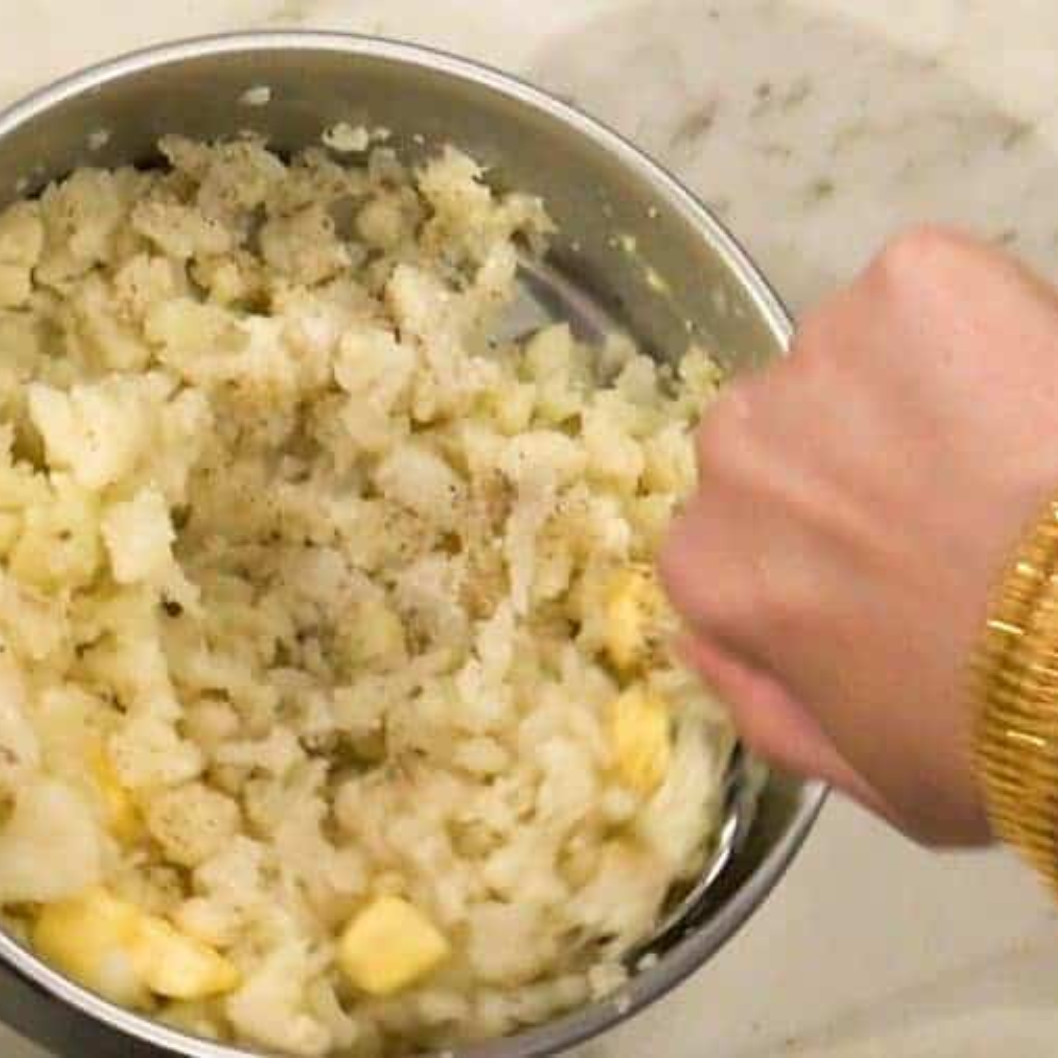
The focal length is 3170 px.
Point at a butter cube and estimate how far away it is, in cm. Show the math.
Location: (128, 952)
Endpoints: (34, 921), (237, 985)
Size in the image = √((237 − 34)² + (985 − 921)²) = 213 px
Physical size ≈ 3.8 cm
Depth = focal length × physical size ÷ size in the image = 3170 × 3.8 ÷ 213 = 56.6 cm
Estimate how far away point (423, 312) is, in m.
0.625
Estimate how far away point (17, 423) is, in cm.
60.4
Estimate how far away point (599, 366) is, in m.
0.654
